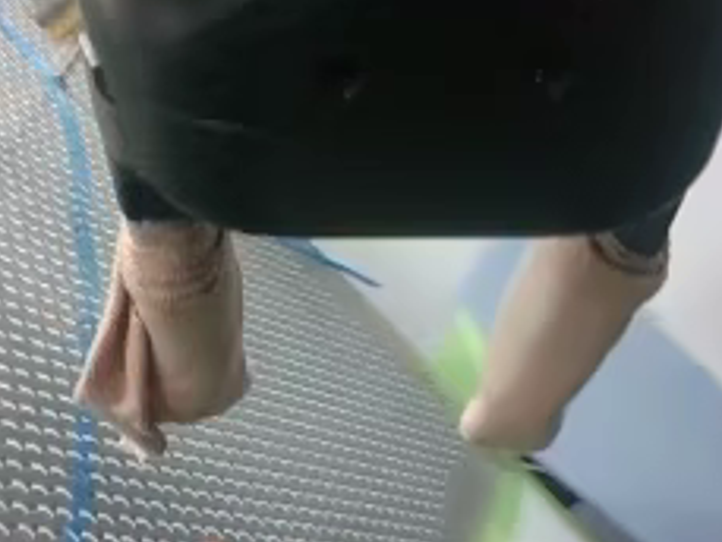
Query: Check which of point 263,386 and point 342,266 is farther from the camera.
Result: point 342,266
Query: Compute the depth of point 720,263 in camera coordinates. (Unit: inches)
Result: 65.4 inches
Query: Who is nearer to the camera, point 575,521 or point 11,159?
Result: point 11,159
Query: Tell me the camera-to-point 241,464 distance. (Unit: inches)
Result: 27.4 inches
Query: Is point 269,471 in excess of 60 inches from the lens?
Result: no
